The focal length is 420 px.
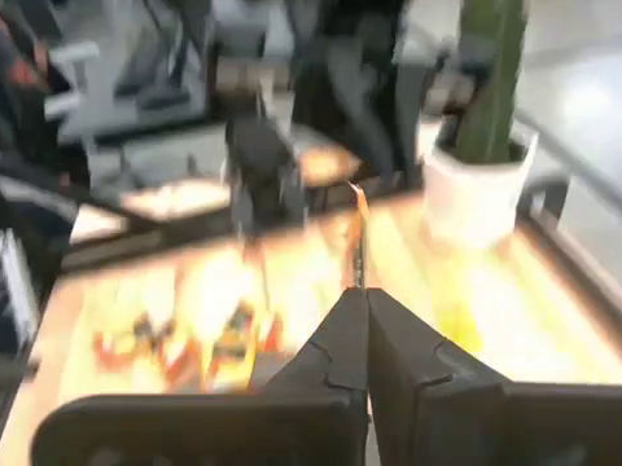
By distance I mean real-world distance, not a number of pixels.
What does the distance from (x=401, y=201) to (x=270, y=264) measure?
24.0 cm

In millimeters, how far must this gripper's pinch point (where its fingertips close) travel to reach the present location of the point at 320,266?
506

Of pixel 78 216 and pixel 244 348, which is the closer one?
pixel 244 348

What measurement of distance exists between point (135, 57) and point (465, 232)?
971mm

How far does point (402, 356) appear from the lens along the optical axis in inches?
2.71

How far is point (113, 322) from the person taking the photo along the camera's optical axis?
0.596 metres

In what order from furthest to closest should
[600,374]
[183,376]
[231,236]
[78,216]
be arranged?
[78,216] → [231,236] → [183,376] → [600,374]

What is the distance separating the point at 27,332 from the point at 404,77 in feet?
2.059

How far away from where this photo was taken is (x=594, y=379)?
1.417ft

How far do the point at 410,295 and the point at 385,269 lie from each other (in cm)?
5.6

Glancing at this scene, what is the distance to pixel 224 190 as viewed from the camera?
781 millimetres

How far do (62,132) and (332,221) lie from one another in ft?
2.119

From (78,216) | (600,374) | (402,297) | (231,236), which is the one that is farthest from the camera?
(78,216)

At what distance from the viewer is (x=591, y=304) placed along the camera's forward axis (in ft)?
1.628

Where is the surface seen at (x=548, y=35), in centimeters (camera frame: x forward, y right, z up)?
(311.2, 181.1, 150.3)

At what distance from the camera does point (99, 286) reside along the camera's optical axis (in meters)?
0.653

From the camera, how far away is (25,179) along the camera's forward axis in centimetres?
55.6

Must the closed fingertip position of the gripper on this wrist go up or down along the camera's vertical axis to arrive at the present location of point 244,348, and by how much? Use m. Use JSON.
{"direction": "down", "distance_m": 0.125}

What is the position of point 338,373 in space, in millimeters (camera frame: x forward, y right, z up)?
(62, 4, -21)

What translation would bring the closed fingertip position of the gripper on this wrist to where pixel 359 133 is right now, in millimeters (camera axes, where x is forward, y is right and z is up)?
(113, 12, 72)

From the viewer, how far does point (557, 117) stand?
2.311m

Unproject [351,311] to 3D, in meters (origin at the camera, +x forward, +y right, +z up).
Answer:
(0.088, 0.009, -0.017)

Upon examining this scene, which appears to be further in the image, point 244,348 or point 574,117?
point 574,117

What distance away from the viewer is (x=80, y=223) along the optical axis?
2.502ft

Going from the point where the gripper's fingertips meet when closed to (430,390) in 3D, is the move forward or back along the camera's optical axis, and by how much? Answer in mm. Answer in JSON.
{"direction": "back", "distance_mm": 50}

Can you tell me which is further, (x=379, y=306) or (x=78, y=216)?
(x=78, y=216)
